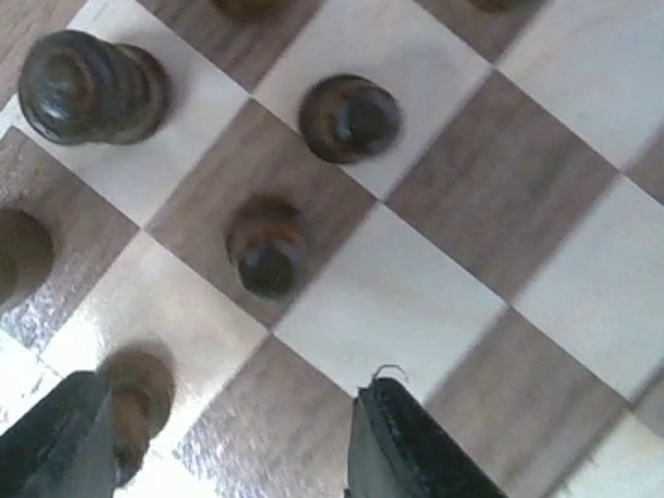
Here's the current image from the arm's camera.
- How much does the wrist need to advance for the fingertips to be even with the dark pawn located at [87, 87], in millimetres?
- 5mm.
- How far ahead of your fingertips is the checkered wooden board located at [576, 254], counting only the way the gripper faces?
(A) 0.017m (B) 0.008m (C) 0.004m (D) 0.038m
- (D) 0.038m
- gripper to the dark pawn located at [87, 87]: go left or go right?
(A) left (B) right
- (A) left
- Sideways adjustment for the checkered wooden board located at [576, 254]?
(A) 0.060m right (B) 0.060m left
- (A) 0.060m right
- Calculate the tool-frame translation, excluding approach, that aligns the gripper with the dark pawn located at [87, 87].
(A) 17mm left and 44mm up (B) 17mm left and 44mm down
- (A) 17mm left and 44mm up
